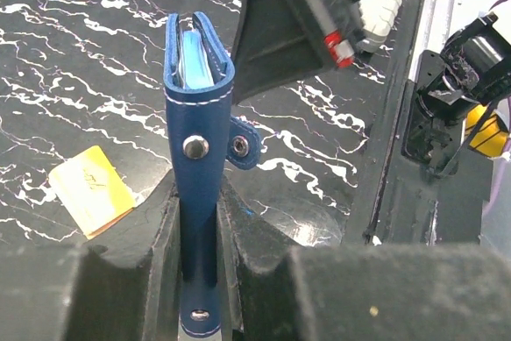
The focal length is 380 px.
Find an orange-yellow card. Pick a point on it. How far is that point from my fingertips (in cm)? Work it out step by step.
Where the fingertips would meet: at (197, 179), depth ≈ 14.9 cm
Orange-yellow card: at (93, 192), depth ≈ 40.7 cm
Forward = object depth - fingertip depth = 40.7 - 14.9 = 25.8 cm
Right of the fingertips ≈ -11.6 cm
Down from the fingertips ≈ 4.5 cm
Distance = sqrt(forward^2 + right^2 + down^2) = sqrt(25.8^2 + (-11.6)^2 + 4.5^2) = 28.6 cm
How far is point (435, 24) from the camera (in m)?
0.608
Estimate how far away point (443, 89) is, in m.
0.475
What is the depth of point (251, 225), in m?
0.090
